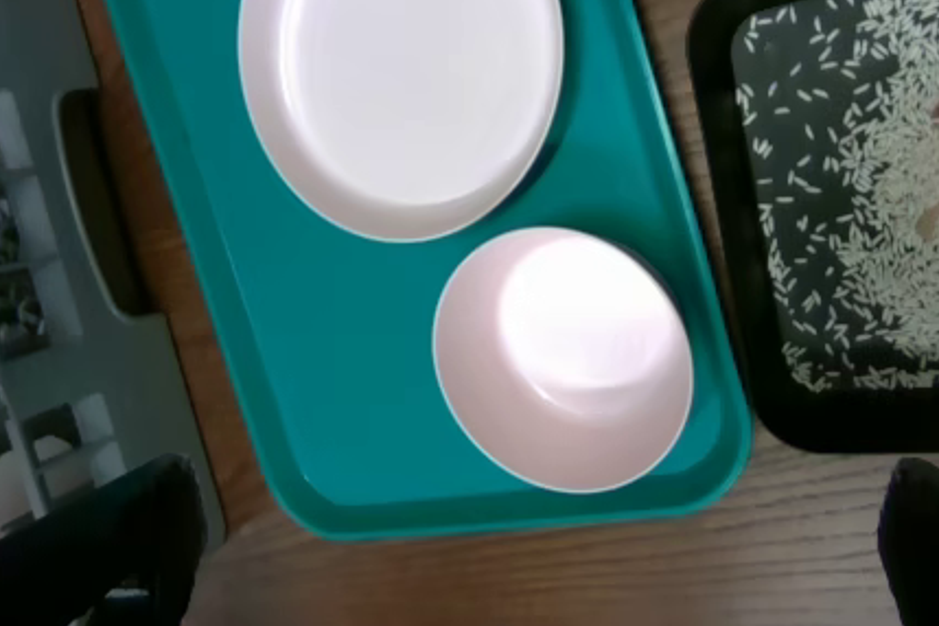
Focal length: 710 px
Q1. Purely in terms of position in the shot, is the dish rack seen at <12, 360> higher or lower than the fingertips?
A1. In the shot, the dish rack seen at <12, 360> appears higher than the fingertips.

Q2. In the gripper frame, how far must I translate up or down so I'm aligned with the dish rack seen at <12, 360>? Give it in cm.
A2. The gripper should go 15.4 centimeters down.

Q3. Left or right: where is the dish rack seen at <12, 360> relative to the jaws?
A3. Left, judging by the image.

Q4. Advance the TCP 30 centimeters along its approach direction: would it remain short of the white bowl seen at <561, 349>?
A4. no

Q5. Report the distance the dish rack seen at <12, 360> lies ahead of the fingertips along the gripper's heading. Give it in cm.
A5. Around 25.4 centimeters forward.

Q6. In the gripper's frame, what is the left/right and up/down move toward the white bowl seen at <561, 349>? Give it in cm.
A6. Move 1.0 centimeters right and 12.9 centimeters down.

